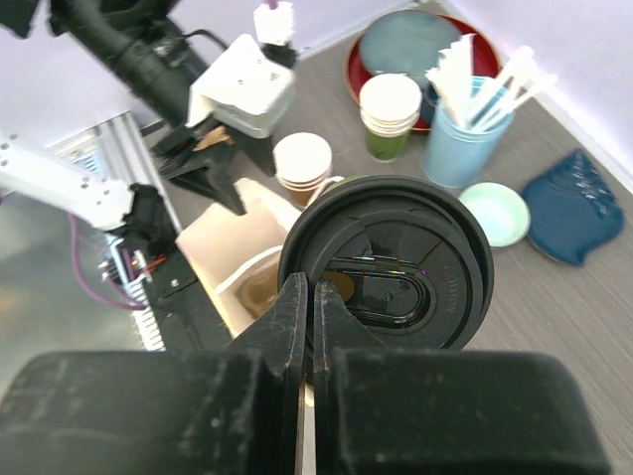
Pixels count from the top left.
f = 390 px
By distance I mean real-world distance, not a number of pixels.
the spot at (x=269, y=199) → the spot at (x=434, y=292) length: 11.7 inches
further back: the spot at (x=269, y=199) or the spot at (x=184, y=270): the spot at (x=184, y=270)
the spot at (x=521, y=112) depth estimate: 28.7 inches
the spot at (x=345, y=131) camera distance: 29.4 inches
